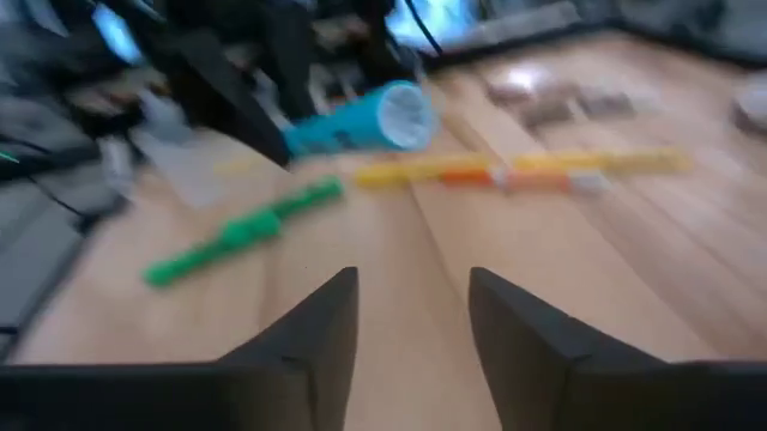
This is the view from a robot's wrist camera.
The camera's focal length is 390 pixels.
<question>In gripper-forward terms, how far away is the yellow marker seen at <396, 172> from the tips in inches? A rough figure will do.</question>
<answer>11</answer>
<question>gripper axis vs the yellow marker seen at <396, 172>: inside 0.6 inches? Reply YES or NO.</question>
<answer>NO.</answer>
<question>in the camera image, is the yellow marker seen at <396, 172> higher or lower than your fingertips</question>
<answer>Higher.</answer>
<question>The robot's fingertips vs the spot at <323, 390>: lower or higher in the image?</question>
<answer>Higher.</answer>
